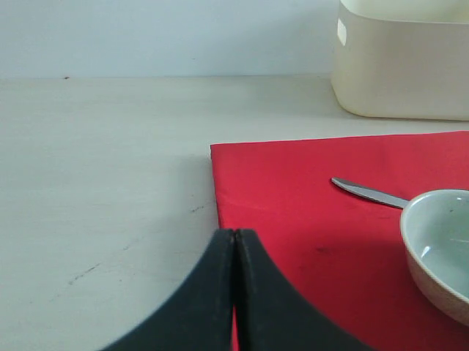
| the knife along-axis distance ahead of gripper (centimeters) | 22 |
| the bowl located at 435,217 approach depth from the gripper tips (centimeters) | 17 |
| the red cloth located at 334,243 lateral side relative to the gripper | right |
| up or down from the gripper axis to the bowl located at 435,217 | down |
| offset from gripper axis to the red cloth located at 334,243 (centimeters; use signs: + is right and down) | 9, 11 |
